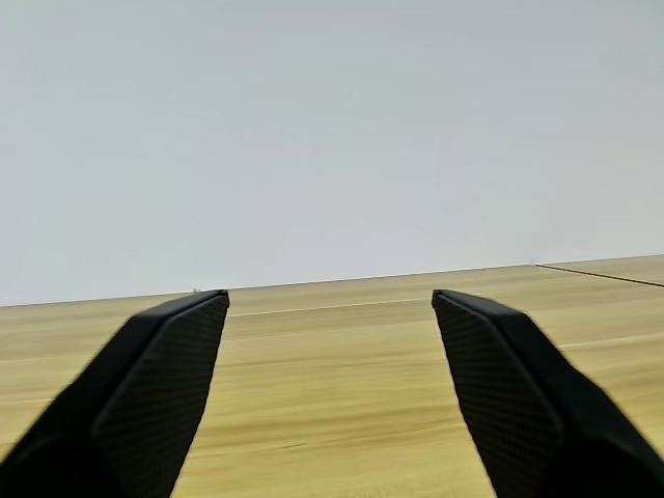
the surface at [100, 64] observed depth ... 602mm.
the surface at [171, 214] depth ... 666mm.
the surface at [495, 442] depth value ... 69mm.
the surface at [599, 130] z distance from camera ... 638mm.
closer to viewer the surface at [455, 272] vs the surface at [317, 98] ... The surface at [317, 98].
the surface at [487, 88] camera distance ... 614mm.
